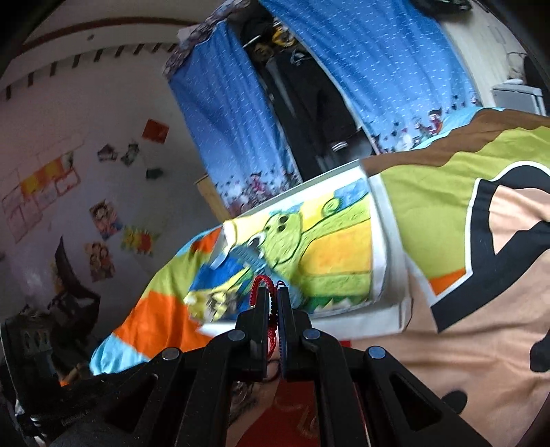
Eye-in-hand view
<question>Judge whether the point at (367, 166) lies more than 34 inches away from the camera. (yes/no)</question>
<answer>no</answer>
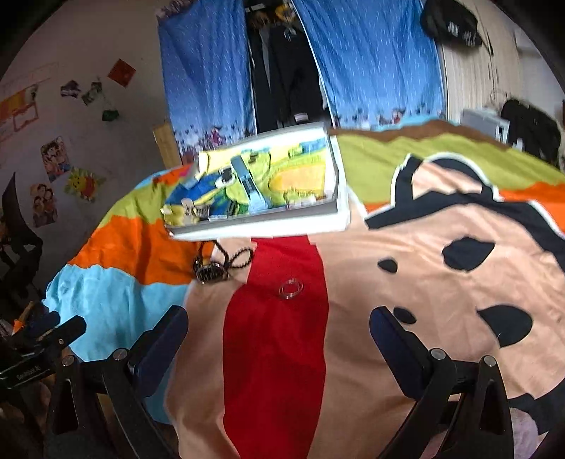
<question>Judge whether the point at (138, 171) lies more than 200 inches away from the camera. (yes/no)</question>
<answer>no</answer>
